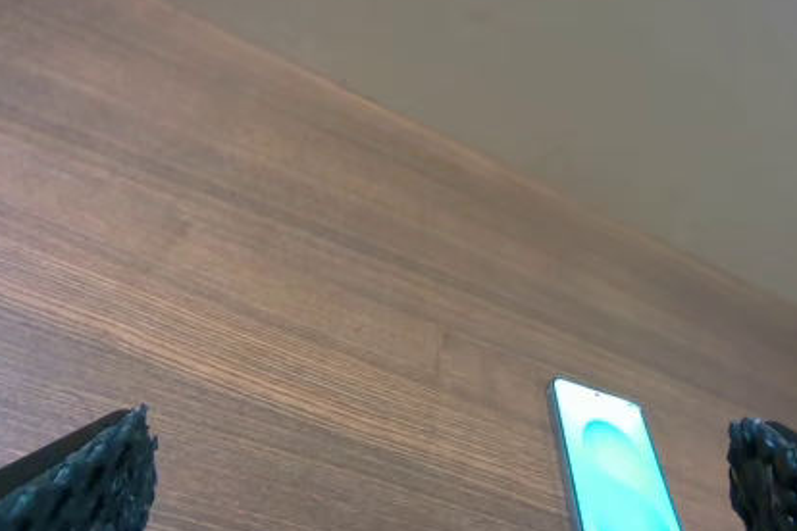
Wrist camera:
To line the gripper up with the phone @ (622, 512), it needs to move 4 inches right.
According to the wrist camera, the phone @ (622, 512) sits relative to the claw's center line at 8 inches down.
Projected onto the approach axis, the distance from the fingertips to the phone @ (622, 512) comes to 6 inches.
